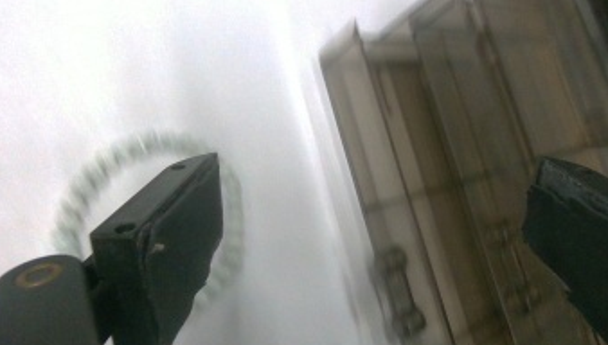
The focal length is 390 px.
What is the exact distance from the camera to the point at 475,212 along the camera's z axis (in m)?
0.161

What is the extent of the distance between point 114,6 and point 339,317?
6.04 inches

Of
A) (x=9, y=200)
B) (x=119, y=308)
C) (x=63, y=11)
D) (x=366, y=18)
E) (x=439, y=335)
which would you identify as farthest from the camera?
(x=366, y=18)

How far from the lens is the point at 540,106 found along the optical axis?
0.438 ft

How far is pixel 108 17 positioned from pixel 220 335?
12.5cm

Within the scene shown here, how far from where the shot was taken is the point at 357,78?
0.203 m

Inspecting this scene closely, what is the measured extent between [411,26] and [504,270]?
4.47 inches

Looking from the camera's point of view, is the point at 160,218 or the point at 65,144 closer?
the point at 160,218

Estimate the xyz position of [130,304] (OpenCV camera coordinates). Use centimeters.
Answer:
(-2.7, 2.1, 6.5)

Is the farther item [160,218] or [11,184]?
[11,184]

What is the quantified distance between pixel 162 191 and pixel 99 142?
0.258ft

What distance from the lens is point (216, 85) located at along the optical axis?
166 mm

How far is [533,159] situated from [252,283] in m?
0.115

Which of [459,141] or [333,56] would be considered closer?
[459,141]

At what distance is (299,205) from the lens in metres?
0.170

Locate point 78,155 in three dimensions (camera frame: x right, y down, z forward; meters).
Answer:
(-0.075, -0.006, 0.136)

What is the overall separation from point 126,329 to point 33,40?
4.68 inches

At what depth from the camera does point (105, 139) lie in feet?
0.463

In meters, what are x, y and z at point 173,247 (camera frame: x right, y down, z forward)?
(-0.023, 0.013, 0.073)

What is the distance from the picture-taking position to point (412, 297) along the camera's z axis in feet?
0.605

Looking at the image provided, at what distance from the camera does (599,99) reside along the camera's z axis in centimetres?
11.9

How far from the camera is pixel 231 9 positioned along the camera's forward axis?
7.01 inches

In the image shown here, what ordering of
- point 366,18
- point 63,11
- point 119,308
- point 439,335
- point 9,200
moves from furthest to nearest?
point 366,18, point 439,335, point 63,11, point 9,200, point 119,308
